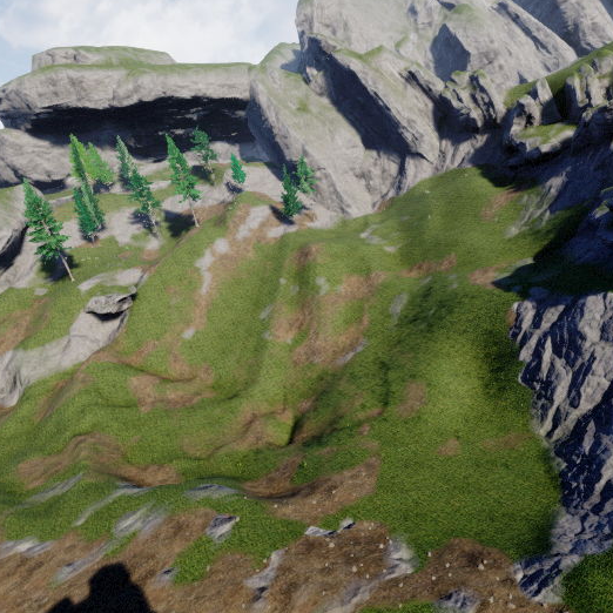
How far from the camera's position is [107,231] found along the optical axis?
73750 mm

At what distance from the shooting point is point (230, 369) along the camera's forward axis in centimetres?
4925

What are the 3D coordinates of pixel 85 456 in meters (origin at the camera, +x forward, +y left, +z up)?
(34.53, 19.84, -13.30)

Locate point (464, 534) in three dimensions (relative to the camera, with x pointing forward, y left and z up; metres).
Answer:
(21.19, -8.59, -12.33)

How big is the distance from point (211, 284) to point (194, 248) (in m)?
8.67

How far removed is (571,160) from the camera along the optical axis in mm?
47398

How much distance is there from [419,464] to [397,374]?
10721mm

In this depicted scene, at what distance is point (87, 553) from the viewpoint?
23.9 meters

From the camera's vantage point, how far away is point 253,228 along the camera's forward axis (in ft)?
224

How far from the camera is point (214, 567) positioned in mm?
20885

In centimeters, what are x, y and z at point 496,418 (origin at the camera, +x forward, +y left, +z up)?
(3000, -1486, -869)

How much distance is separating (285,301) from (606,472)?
4019cm

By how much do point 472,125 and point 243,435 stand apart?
6265cm

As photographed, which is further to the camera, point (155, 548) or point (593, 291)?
point (593, 291)

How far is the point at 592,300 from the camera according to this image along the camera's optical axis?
29.2m

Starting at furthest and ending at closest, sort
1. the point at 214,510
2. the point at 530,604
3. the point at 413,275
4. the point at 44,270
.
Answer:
the point at 44,270, the point at 413,275, the point at 214,510, the point at 530,604

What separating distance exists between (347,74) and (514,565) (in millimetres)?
81554

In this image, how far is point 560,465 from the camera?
2379 cm

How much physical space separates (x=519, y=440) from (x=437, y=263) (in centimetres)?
2815

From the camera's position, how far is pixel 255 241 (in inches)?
2617

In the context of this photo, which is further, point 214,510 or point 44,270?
point 44,270

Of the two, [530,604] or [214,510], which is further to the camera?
[214,510]

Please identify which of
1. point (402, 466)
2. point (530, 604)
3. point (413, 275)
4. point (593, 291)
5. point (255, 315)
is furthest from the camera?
point (255, 315)
